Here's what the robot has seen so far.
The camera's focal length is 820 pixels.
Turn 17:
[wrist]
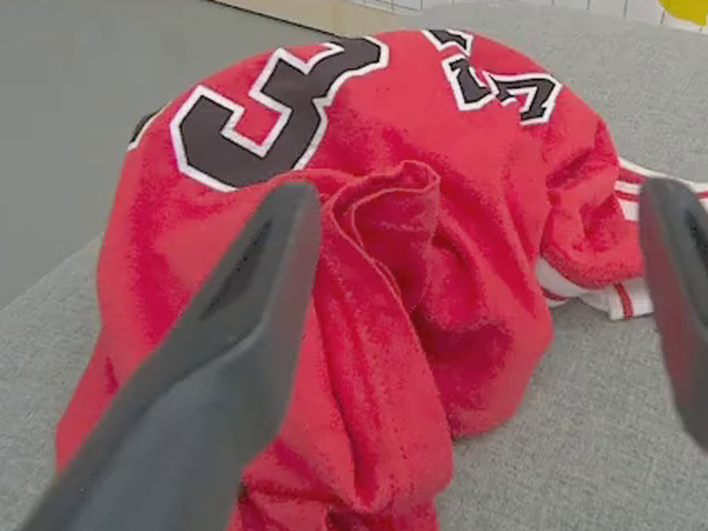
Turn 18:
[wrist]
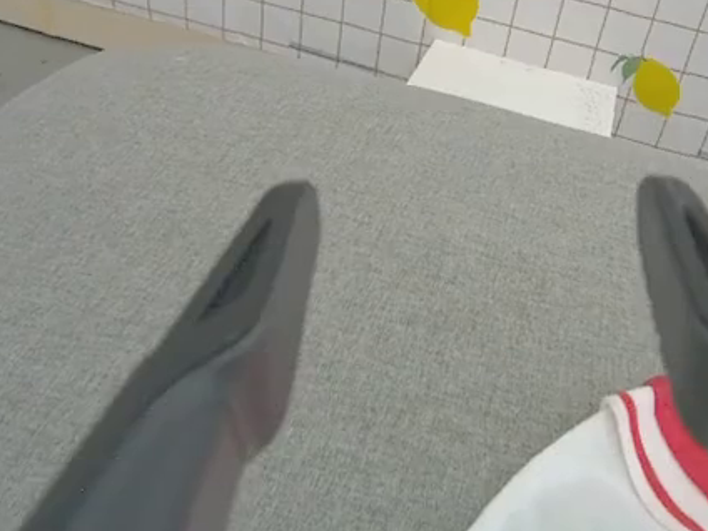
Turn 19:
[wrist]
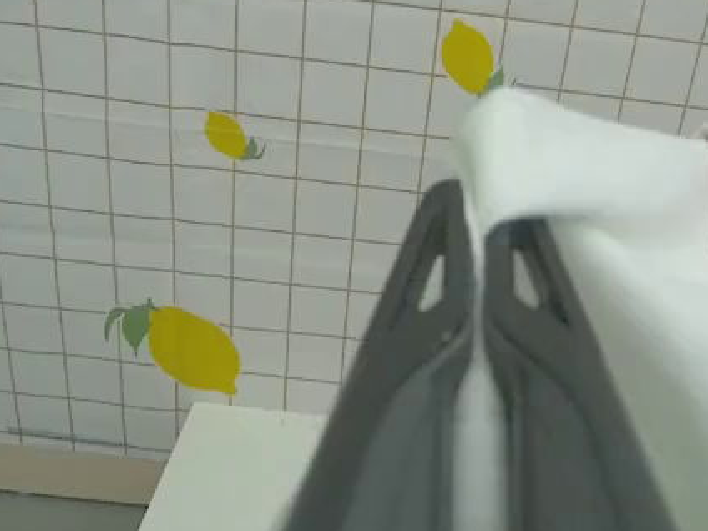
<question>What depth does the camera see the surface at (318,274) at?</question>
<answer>27.4 in</answer>
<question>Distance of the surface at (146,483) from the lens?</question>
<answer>33.2 in</answer>
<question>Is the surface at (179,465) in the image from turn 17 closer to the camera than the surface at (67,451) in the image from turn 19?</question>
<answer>yes</answer>
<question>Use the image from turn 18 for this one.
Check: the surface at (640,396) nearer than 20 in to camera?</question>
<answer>yes</answer>
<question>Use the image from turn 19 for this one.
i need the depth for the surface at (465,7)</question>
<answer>22.3 in</answer>
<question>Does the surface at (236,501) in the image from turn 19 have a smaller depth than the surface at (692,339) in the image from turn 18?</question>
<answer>no</answer>
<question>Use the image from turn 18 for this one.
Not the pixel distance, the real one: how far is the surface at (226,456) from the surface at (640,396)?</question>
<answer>7.5 in</answer>
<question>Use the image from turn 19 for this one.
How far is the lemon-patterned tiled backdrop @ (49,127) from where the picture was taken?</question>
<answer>25.4 in</answer>
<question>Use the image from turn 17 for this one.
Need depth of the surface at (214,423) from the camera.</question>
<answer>3.2 in</answer>
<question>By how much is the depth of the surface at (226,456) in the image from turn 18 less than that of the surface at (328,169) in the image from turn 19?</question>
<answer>22.1 in</answer>
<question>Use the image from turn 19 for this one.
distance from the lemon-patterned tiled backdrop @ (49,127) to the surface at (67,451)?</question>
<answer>13.3 in</answer>
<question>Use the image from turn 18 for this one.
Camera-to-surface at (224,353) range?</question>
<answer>3.4 in</answer>
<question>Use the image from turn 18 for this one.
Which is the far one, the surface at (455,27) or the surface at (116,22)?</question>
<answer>the surface at (116,22)</answer>
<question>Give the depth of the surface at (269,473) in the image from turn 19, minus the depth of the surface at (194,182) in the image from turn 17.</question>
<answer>17.9 in</answer>
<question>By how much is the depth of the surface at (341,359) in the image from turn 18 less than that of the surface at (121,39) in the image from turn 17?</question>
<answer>40.8 in</answer>
